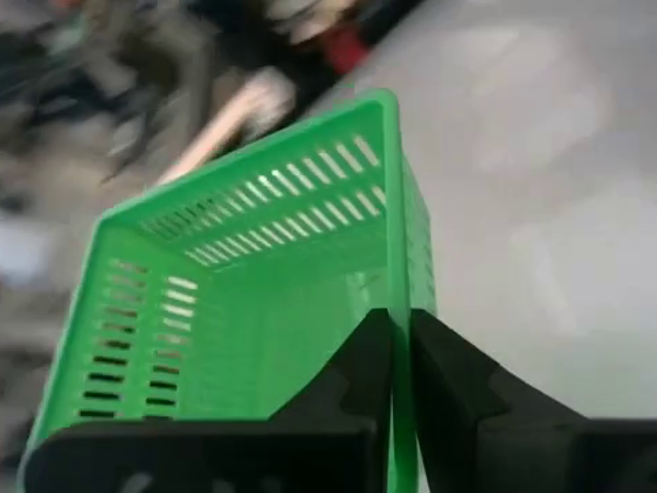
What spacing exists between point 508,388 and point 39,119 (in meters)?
3.767

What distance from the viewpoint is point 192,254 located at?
0.199 metres

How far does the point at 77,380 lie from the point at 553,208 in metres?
0.235

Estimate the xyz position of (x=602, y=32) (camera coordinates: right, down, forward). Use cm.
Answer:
(16.2, -12.7, 25.1)

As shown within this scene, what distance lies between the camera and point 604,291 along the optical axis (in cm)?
20.3

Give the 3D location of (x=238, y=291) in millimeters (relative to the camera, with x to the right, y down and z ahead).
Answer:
(-38, 19, 194)

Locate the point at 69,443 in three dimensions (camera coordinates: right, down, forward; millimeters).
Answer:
(-21, 16, 36)

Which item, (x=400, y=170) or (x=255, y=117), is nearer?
(x=400, y=170)

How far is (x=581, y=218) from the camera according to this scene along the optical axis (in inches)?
8.78

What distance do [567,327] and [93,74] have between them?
147.54 inches

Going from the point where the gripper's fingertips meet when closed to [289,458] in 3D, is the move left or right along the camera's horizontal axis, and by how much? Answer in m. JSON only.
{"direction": "left", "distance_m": 0.021}

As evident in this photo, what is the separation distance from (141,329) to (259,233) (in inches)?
2.39

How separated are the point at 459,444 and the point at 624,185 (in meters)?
0.207

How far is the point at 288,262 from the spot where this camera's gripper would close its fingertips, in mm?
85

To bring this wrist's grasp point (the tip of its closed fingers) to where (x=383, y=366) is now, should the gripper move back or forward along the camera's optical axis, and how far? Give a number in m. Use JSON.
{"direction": "back", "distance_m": 0.035}

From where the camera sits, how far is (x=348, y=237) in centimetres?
17.2

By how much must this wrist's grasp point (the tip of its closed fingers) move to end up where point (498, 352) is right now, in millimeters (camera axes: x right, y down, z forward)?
(74, 37, 122)

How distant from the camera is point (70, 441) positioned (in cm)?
3.6

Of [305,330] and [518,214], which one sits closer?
[305,330]

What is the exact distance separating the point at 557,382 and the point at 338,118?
0.162 meters

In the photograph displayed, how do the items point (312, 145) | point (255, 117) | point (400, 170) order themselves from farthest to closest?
point (255, 117) → point (312, 145) → point (400, 170)

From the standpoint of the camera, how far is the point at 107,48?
3276mm

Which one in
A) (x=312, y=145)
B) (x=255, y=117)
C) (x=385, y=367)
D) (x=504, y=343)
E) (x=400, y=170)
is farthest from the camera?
(x=255, y=117)

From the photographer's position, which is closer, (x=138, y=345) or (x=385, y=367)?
(x=385, y=367)

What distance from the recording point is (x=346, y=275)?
16.5 cm

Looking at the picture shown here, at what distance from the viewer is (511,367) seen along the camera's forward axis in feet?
0.731

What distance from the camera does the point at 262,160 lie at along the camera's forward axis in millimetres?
157
